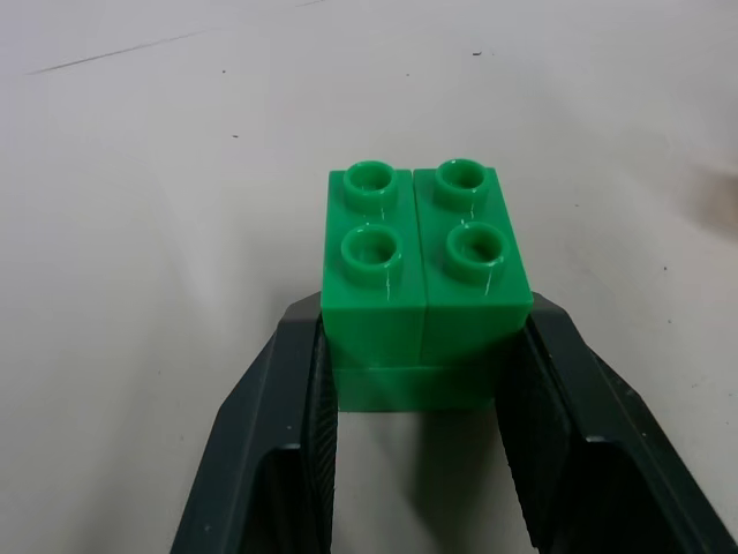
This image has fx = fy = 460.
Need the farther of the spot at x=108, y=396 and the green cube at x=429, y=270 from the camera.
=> the spot at x=108, y=396
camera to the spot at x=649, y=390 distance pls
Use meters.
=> Maybe 0.095 meters.
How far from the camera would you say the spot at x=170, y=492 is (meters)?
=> It's about 0.083 meters away.
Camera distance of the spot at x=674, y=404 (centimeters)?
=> Maybe 9.3 centimeters.
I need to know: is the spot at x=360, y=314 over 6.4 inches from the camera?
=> nope
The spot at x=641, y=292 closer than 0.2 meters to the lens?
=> yep
